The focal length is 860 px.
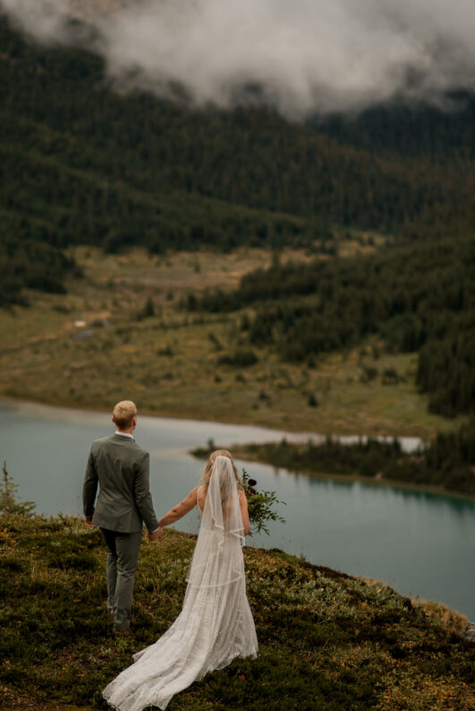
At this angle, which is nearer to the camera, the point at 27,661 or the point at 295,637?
the point at 27,661

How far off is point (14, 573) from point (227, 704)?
595 cm

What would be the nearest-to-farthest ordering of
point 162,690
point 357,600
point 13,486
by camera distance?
point 162,690 → point 357,600 → point 13,486

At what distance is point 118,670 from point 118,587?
1.44 metres

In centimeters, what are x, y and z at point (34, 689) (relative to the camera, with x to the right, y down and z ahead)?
(-346, 571, 1475)

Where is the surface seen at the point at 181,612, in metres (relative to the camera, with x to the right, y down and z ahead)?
(-1.05, 4.82, 16.23)

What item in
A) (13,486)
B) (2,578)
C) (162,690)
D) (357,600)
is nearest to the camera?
(162,690)

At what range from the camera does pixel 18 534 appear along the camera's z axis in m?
21.5

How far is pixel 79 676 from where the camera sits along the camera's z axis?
600 inches

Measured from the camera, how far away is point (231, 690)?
50.7ft

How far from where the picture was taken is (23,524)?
73.7 ft

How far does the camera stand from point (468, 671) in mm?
18542

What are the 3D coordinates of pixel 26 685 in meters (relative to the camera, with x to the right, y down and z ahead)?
(-3.62, 5.67, 14.84)

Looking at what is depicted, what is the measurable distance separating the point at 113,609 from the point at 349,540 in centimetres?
5997

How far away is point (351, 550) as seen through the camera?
7132 centimetres

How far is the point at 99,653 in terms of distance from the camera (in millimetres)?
16137

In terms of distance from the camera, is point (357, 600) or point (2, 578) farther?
point (357, 600)

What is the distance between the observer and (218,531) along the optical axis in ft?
52.5

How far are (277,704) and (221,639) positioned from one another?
1548 millimetres

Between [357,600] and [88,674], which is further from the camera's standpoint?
[357,600]

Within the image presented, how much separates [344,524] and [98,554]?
60.7m

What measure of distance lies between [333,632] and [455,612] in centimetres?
484

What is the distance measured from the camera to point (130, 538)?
52.0 feet
